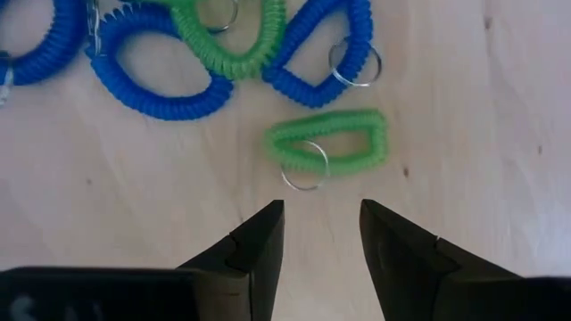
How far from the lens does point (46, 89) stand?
0.401 feet

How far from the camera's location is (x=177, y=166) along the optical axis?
0.442 ft

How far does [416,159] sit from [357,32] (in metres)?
0.067

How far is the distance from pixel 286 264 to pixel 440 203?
0.285 feet

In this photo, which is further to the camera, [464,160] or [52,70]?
[464,160]

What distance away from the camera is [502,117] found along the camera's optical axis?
0.465ft

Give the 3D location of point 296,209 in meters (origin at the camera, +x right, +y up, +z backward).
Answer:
(0.004, -0.023, -0.145)

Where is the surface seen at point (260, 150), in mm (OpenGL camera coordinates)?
(-13, 6, -136)

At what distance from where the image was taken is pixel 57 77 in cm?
12.1

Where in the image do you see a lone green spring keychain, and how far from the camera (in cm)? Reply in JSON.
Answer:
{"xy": [329, 145], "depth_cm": 13.8}

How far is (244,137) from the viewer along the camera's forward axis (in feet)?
0.440

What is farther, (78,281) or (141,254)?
(141,254)

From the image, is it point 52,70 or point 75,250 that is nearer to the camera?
point 52,70

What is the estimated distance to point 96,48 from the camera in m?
0.114

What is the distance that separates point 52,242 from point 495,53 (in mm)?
230

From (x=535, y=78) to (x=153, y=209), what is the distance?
7.68 inches

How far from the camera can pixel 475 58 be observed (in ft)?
0.437

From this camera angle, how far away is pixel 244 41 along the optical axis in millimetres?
121
